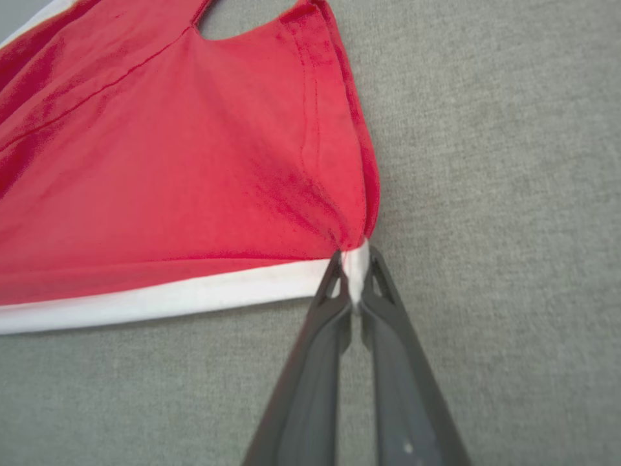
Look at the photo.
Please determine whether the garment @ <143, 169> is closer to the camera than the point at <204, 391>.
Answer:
no
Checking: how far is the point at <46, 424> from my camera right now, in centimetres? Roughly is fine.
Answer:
About 17 centimetres from the camera.
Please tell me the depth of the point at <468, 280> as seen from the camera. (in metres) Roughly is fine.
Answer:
Roughly 0.10 metres.
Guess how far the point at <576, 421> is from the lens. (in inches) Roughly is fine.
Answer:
3 inches or so.
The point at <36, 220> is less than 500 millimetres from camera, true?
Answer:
yes
